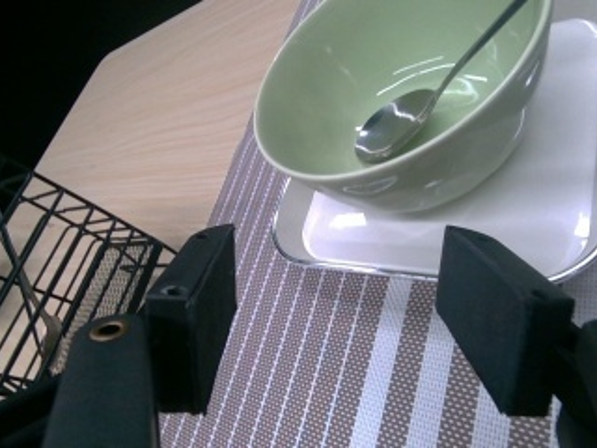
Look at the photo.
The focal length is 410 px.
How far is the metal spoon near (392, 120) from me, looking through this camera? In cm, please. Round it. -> 20 centimetres.
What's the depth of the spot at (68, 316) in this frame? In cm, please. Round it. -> 28 centimetres.
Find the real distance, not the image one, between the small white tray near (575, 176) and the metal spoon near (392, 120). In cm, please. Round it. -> 8 centimetres.
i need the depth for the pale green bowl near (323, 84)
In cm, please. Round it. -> 21 centimetres.
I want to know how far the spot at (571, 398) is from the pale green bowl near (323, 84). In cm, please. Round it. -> 18 centimetres.
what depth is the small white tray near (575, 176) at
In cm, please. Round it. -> 16 centimetres.
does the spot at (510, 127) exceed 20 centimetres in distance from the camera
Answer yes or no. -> No.
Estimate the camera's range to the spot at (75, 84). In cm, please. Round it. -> 120 centimetres.
